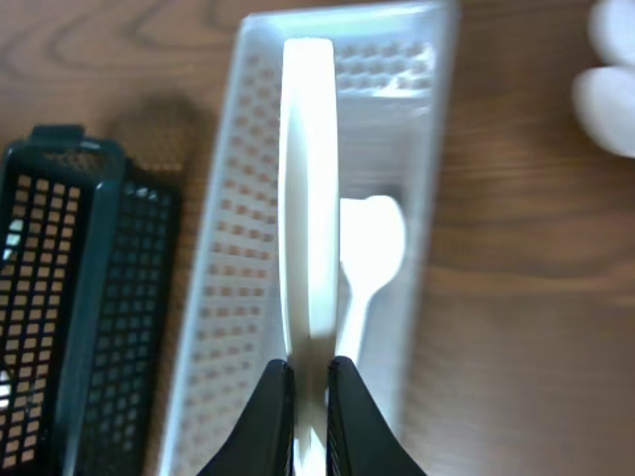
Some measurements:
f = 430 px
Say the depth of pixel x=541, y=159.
10.8 inches.
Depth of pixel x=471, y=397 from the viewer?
10.7 inches.
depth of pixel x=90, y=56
16.7 inches.
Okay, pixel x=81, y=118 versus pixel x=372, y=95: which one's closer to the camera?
Pixel x=372, y=95.
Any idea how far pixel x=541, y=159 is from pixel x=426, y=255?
3.7 inches.
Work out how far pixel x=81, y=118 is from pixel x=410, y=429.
16.1 inches.
